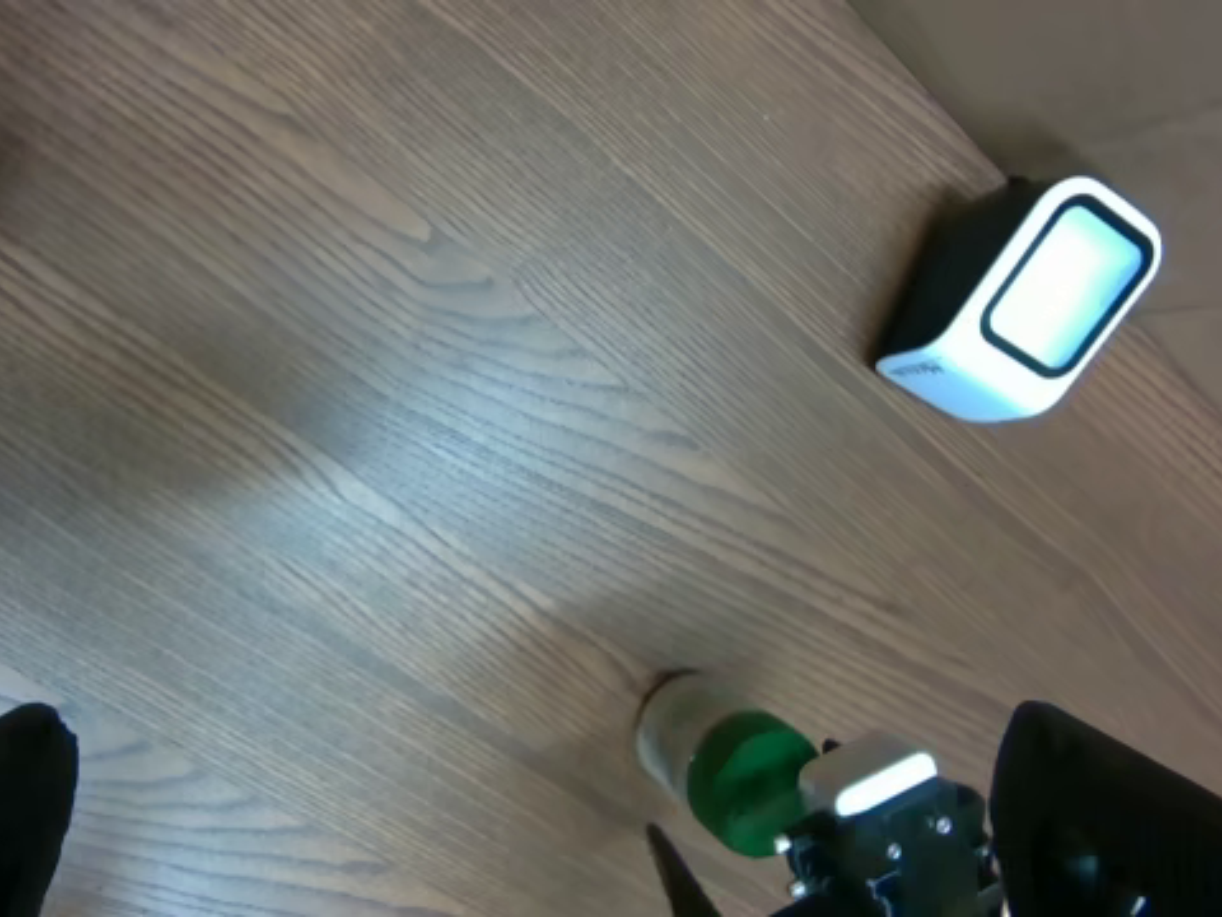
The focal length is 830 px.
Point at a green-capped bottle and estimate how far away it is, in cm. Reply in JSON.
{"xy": [726, 755], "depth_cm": 39.7}
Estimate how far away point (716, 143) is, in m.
0.454
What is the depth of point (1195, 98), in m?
0.404
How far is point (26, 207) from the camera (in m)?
0.362
